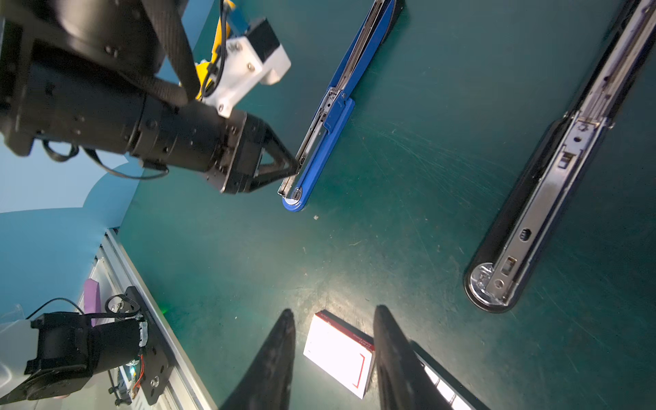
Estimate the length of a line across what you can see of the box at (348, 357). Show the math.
Real size ~ 6.9 cm
Edge pixels: (308, 333), (371, 371)
Size in the image = sqrt((371 - 308)**2 + (371 - 333)**2) = 74 px
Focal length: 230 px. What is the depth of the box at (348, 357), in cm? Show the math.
Depth = focal length * real size / size in the image = 230 * 6.9 / 74 = 21.4 cm
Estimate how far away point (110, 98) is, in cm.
14.1
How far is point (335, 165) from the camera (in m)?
0.283
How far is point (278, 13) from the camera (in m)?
0.413
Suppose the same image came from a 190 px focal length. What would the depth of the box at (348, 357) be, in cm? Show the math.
Depth = focal length * real size / size in the image = 190 * 6.9 / 74 = 17.7 cm
